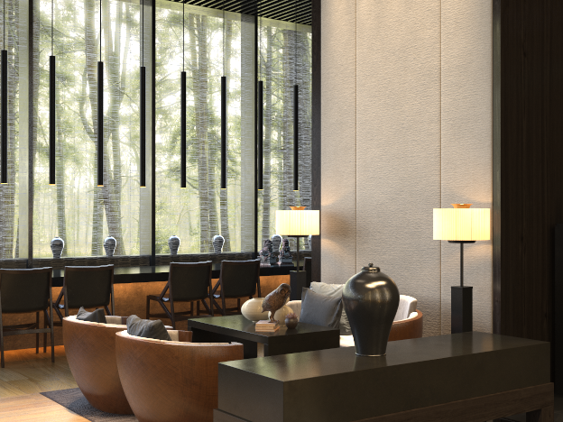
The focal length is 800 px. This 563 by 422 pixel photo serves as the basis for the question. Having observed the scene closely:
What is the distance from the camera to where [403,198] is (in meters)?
6.20

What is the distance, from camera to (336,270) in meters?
6.87

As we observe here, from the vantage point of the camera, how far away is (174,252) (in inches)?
396

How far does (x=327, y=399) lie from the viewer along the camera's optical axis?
12.3ft

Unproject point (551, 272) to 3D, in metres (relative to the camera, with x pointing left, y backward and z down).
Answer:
(-1.94, -5.72, 0.44)

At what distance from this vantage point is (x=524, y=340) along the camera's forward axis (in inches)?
188

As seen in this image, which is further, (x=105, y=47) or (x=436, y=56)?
(x=105, y=47)

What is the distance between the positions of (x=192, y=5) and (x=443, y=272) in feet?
18.7

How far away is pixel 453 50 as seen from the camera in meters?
5.79

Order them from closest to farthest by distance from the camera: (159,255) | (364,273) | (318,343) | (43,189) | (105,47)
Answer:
(364,273), (318,343), (43,189), (159,255), (105,47)

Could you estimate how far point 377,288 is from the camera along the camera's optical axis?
4173 mm

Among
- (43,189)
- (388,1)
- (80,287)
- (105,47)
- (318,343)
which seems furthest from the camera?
(105,47)

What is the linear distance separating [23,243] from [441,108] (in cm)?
525

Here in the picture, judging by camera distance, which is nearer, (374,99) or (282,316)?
(282,316)

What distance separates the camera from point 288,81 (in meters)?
27.0

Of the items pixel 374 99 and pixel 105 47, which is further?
pixel 105 47

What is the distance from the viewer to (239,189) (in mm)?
10544

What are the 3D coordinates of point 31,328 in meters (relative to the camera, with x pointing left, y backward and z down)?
(2.21, -7.07, 1.04)

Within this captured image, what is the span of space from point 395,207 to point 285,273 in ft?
9.68

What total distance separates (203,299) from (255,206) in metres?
2.75

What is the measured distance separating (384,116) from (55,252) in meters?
4.53

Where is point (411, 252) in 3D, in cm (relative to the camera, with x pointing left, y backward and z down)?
(-100, -613, 32)

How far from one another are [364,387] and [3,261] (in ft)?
19.7
